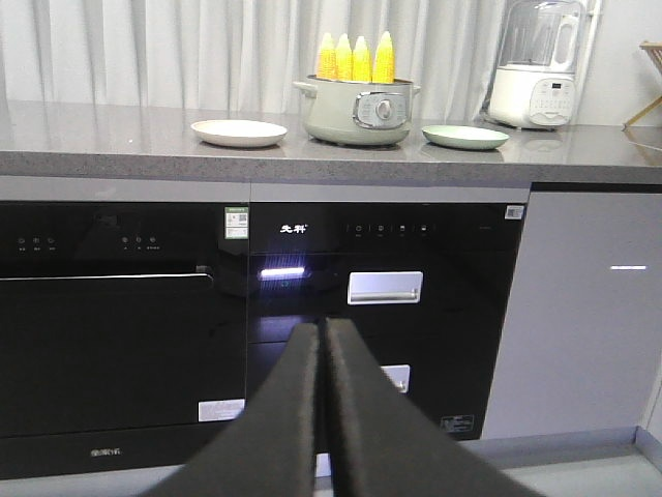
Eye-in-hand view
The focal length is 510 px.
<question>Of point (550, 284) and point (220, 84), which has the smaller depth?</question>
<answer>point (550, 284)</answer>
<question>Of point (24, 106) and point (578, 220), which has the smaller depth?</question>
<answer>point (578, 220)</answer>
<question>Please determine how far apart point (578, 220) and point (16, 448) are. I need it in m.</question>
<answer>1.285</answer>
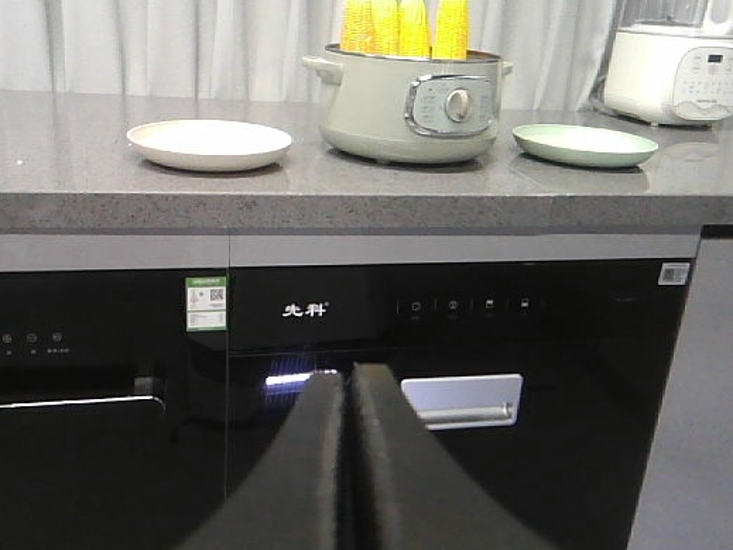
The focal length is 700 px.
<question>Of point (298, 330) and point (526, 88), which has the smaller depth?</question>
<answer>point (298, 330)</answer>
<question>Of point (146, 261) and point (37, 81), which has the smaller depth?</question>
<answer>point (146, 261)</answer>
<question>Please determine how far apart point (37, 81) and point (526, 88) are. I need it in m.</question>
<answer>0.942</answer>
